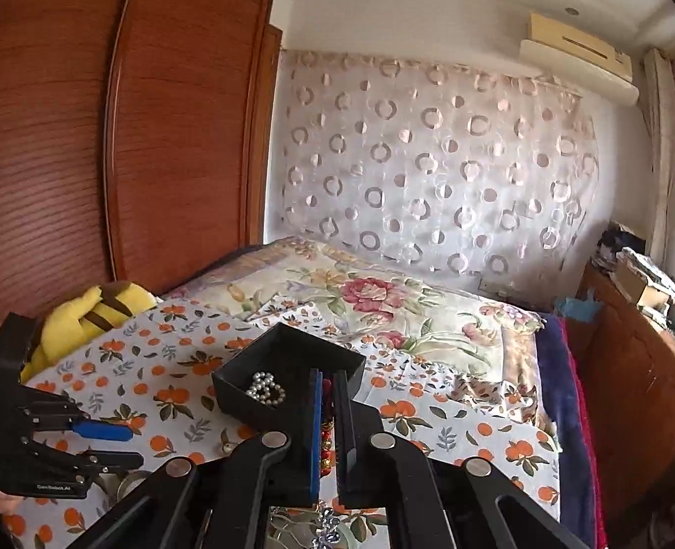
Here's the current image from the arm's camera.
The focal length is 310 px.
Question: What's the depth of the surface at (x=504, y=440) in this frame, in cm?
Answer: 29.8 centimeters

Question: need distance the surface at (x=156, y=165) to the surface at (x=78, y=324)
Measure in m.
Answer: 0.637 meters

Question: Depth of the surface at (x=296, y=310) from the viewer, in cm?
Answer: 102.1 centimeters

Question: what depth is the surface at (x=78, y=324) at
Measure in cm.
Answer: 47.2 centimeters

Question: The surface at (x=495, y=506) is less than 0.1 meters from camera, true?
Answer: yes

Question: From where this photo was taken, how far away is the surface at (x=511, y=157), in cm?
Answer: 165.4 centimeters

